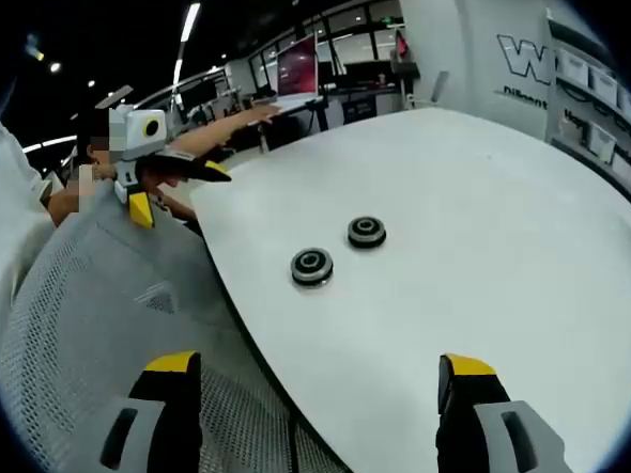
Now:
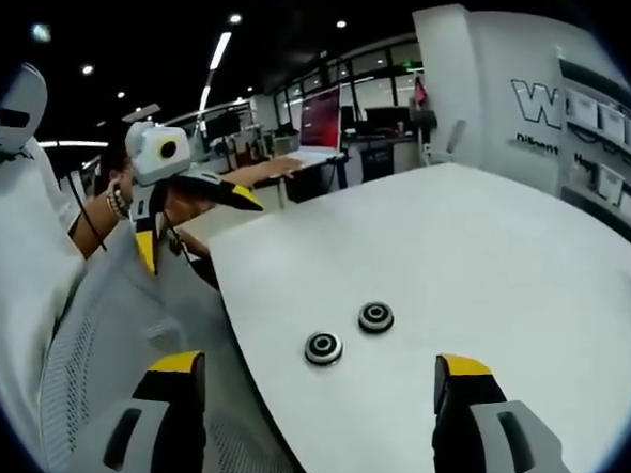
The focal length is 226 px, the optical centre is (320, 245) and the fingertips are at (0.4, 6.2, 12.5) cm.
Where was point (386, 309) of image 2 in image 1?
[377, 222]
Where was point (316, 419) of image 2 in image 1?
[307, 347]
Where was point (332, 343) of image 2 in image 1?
[320, 259]
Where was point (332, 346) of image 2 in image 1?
[320, 262]
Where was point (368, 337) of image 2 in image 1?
[359, 252]
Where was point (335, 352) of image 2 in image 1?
[325, 269]
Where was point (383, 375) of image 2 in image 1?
[379, 291]
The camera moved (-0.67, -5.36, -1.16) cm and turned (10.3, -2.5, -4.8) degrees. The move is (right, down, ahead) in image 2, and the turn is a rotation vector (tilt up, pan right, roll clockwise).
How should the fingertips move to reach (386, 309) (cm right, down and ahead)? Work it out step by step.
Same point in image 1: (377, 222)
Lens distortion: too large to triangulate
Depth by eye ≈ 26.5 cm
Right of the camera ≈ 8.2 cm
Down from the camera ≈ 8.0 cm
Offset = (right, down, depth) − fingertips = (8.2, 8.0, 26.5) − (0.4, 6.2, 12.5) = (7.8, 1.8, 14.0) cm
Between the fingers? no
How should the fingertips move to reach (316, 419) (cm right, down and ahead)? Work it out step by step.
Same point in image 1: (307, 347)
Lens distortion: too large to triangulate
Depth by eye ≈ 17.4 cm
Right of the camera ≈ -0.4 cm
Down from the camera ≈ 17.1 cm
Offset = (right, down, depth) − fingertips = (-0.4, 17.1, 17.4) − (0.4, 6.2, 12.5) = (-0.8, 10.9, 4.9) cm
Between the fingers? no
